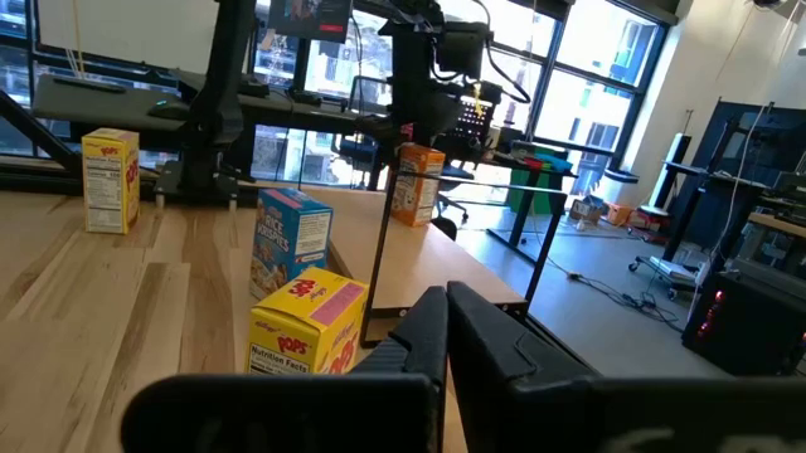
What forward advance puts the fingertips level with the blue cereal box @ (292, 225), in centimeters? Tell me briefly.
Around 27.3 cm to go.
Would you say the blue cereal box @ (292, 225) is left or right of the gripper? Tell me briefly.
My answer: left.
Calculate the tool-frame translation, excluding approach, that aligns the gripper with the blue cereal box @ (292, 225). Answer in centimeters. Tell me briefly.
It's 12.4 cm to the left and 8.2 cm down.
